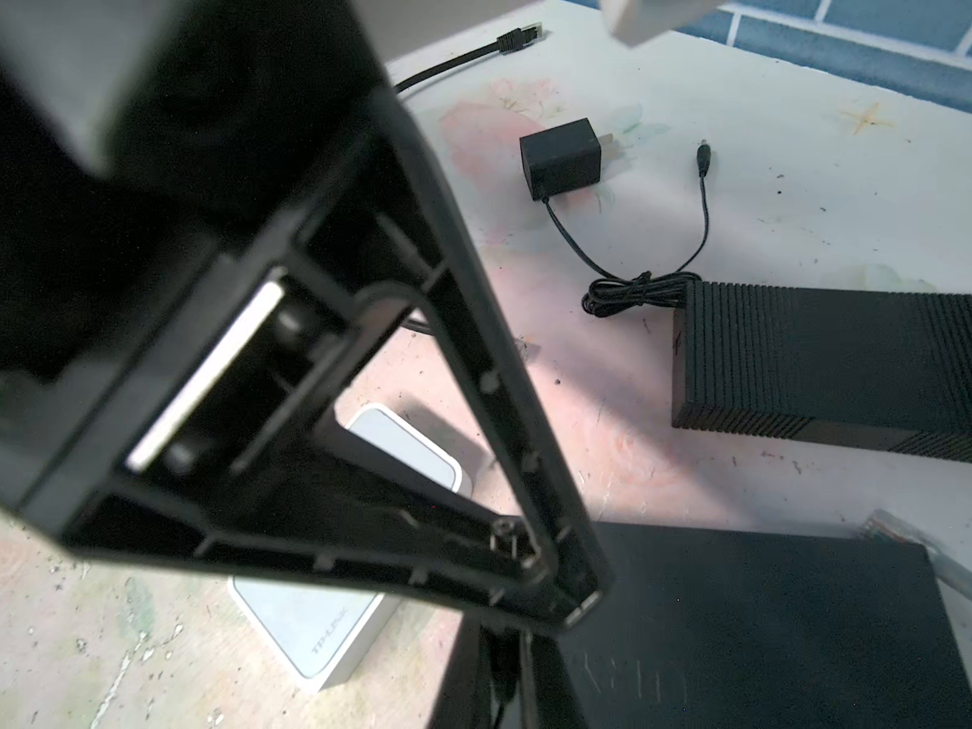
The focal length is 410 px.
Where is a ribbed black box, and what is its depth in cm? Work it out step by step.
Pixel: (904, 373)
Edge pixels: (870, 448), (877, 292)
Span in the image = √((877 - 870)² + (448 - 292)²) = 156 px
Physical span ≈ 6.9 cm
Depth = focal length · physical span / span in the image = 410 · 6.9 / 156 = 18.1 cm
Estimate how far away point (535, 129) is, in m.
0.334
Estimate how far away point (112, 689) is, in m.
0.200
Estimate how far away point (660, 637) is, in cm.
15.2
